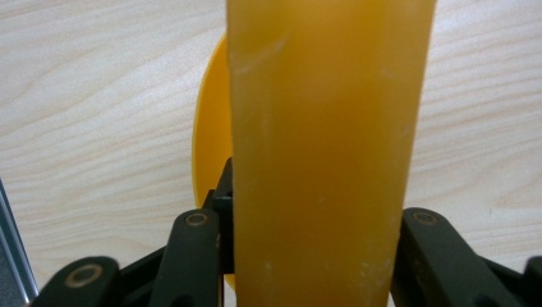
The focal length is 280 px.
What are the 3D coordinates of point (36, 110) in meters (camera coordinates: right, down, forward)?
(-0.138, -0.025, 0.161)

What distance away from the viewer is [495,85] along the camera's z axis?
153 mm

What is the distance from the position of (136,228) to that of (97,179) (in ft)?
0.12

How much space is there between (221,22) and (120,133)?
0.09 meters

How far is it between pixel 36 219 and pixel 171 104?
0.369ft

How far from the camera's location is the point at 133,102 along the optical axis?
0.16 meters

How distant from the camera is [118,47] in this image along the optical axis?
15.6cm

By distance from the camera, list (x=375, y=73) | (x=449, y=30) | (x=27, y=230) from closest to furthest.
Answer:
(x=375, y=73) < (x=449, y=30) < (x=27, y=230)

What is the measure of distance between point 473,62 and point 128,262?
0.23 metres

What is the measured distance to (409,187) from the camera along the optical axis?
0.530 ft

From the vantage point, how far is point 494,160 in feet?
0.52

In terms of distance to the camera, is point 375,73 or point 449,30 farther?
point 449,30

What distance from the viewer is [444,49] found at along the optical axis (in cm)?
15.1

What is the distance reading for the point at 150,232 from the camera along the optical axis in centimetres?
16.9

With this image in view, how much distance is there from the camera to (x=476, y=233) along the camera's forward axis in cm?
16.4

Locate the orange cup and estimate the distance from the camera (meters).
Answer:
(326, 159), 0.053 meters

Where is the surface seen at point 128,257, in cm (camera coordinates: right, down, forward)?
(-8.9, 6.5, 17.2)

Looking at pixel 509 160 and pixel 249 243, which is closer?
pixel 249 243
